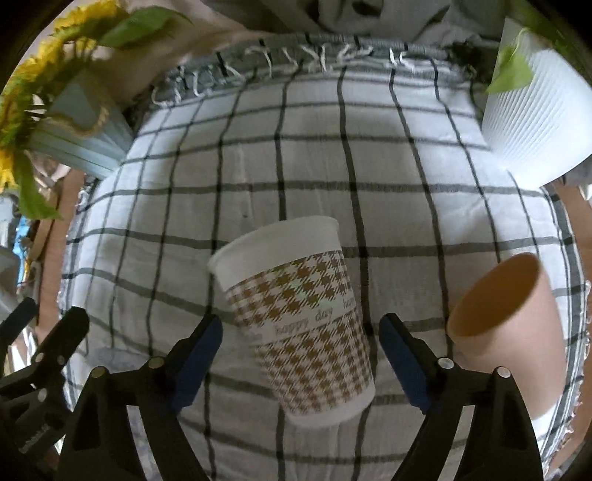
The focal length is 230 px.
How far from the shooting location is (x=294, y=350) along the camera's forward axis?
8.6 cm

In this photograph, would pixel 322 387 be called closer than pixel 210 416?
Yes

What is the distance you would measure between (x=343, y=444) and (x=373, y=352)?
0.072 m

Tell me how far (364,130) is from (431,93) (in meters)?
0.126

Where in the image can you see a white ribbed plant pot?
(536,122)

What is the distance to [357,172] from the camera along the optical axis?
17.0 cm

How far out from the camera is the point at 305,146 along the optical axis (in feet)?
0.606

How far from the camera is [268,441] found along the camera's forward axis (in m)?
0.121

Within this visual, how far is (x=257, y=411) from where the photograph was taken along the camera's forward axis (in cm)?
12.9

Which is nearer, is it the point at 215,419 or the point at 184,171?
the point at 215,419

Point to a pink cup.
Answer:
[510,325]

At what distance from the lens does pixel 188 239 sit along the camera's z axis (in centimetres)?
17.6

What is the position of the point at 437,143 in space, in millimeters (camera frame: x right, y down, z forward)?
(131, -104, 168)

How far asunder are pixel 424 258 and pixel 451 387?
10.4 cm

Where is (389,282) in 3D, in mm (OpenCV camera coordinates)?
(60, 19, 143)

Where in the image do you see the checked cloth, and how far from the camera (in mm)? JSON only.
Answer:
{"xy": [259, 166], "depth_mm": 185}

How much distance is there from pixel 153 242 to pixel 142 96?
0.275m

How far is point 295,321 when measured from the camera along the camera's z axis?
86mm

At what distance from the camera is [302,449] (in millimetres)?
116

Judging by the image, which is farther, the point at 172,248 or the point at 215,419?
the point at 172,248
